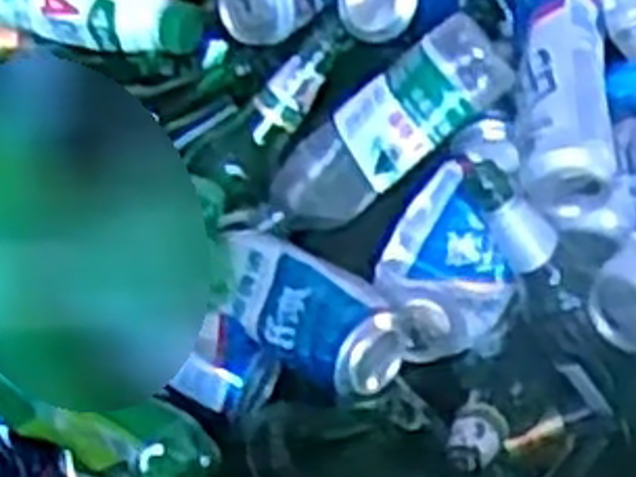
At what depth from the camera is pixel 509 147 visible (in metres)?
0.980

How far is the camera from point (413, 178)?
984 millimetres

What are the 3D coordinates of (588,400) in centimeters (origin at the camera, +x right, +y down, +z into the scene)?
(19.2, 11.5, 98.4)

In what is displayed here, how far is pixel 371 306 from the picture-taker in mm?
904

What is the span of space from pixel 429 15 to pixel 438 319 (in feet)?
0.735

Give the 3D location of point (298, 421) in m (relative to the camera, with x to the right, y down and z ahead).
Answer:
(-0.013, 0.116, 0.873)

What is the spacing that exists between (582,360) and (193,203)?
0.291 m

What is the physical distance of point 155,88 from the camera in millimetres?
1106

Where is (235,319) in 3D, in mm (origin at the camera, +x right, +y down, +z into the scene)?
(-56, 55, 939)

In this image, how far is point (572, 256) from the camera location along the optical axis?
957 millimetres

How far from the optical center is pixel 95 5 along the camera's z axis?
1098 mm

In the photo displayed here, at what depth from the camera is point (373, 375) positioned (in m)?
0.893

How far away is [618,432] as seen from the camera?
95.5 centimetres

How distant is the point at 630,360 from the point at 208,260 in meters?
0.297

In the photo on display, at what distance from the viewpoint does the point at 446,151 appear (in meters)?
0.988

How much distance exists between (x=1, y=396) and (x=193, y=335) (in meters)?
0.136

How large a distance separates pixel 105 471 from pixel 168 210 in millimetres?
180

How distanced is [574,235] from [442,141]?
4.40 inches
